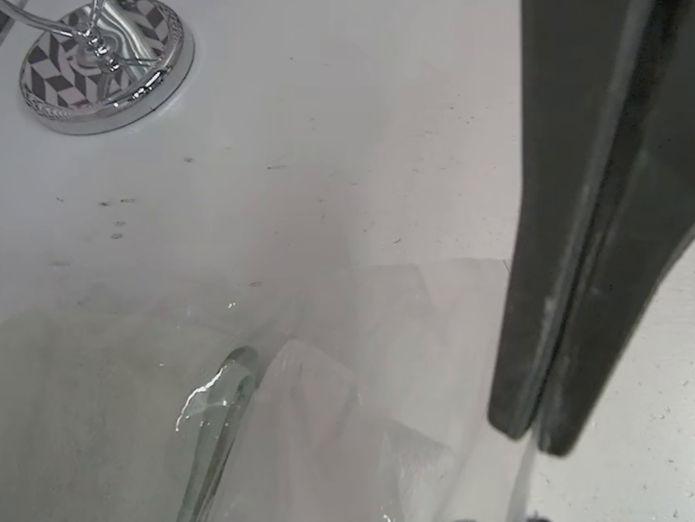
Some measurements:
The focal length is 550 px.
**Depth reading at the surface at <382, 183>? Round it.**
About 17 inches

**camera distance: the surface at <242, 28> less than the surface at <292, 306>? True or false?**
False

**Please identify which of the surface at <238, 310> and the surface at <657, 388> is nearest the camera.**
The surface at <657, 388>

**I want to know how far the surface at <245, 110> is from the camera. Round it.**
About 19 inches

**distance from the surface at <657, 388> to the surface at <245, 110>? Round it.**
About 15 inches

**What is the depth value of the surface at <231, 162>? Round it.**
About 18 inches

